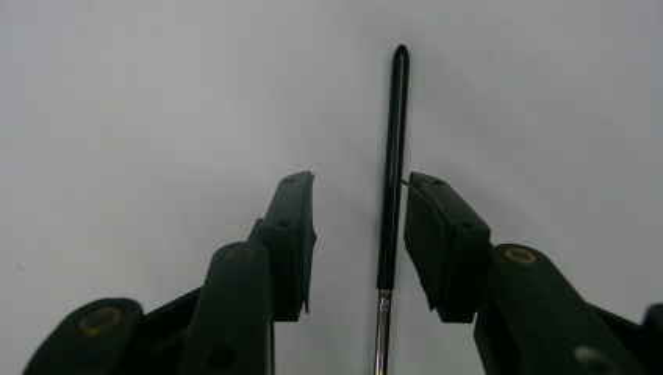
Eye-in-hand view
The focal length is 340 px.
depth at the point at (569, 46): 14.0cm
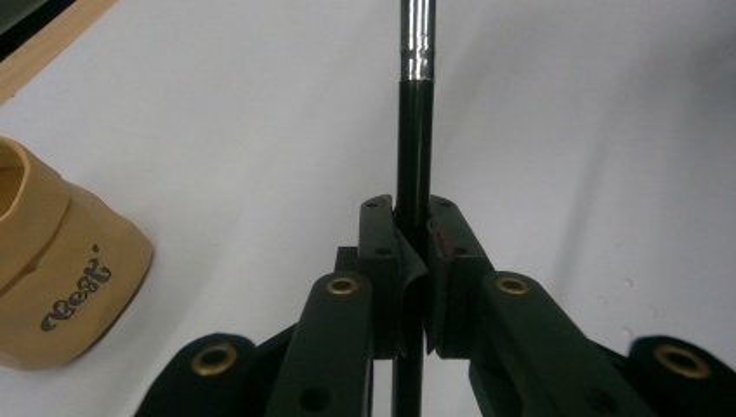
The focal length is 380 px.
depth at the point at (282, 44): 28.5cm
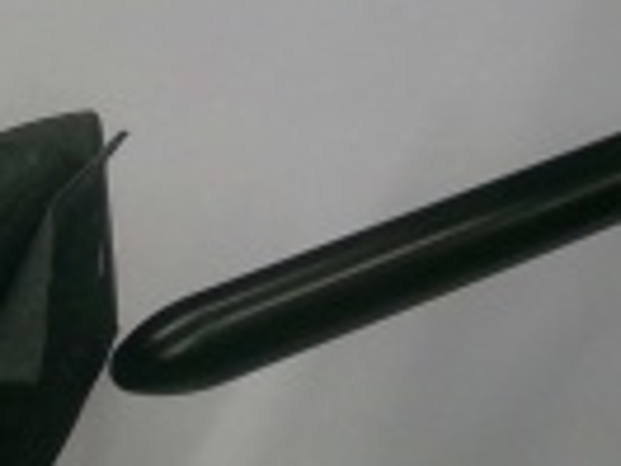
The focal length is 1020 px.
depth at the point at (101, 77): 28.9cm
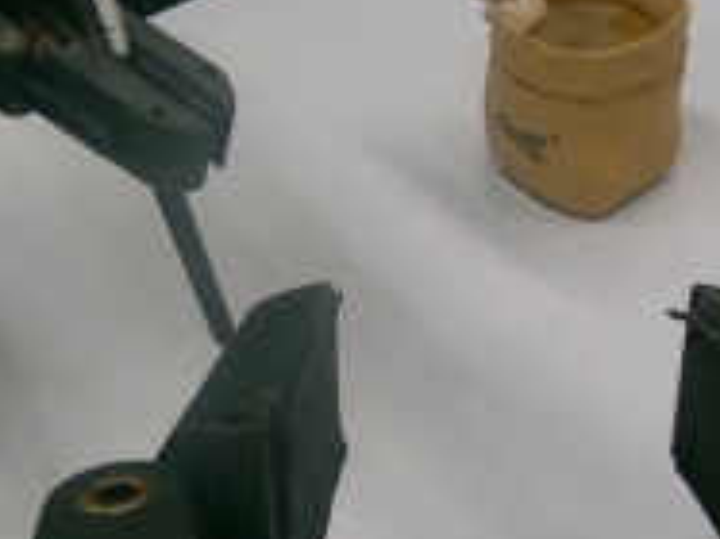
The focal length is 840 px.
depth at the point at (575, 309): 31.0cm
